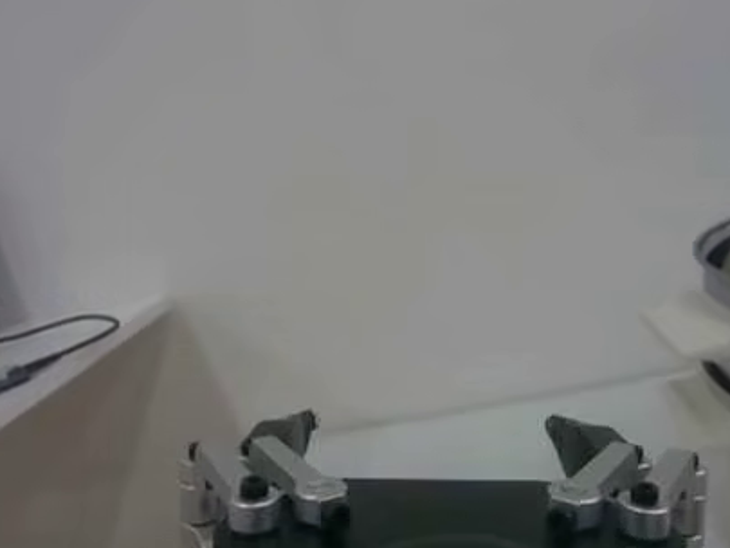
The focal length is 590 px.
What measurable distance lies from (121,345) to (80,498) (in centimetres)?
21.6

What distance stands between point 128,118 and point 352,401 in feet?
1.290

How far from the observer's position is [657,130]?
587 millimetres

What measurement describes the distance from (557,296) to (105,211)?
0.506m

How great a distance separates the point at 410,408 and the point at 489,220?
236 millimetres

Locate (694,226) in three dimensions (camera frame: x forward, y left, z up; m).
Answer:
(0.605, -0.352, 0.051)

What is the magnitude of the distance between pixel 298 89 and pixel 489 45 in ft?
0.652

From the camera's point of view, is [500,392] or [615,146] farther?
[500,392]

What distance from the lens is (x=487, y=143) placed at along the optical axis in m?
0.609

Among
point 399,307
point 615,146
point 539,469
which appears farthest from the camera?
point 399,307

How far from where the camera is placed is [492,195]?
621mm

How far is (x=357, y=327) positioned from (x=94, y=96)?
0.371m

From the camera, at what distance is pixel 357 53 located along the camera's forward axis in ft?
1.976

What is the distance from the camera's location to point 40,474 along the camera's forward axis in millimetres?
755

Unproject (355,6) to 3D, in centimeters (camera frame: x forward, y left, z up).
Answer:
(59.2, 0.8, 26.6)

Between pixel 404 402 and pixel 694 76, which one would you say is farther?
pixel 404 402

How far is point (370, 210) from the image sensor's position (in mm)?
638

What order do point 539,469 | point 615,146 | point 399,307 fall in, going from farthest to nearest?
1. point 399,307
2. point 615,146
3. point 539,469

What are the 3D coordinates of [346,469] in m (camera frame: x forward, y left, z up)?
(0.625, 0.018, -0.205)

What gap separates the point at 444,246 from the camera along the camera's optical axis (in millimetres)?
639

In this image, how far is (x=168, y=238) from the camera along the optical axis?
672 mm

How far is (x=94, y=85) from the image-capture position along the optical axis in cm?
64.2
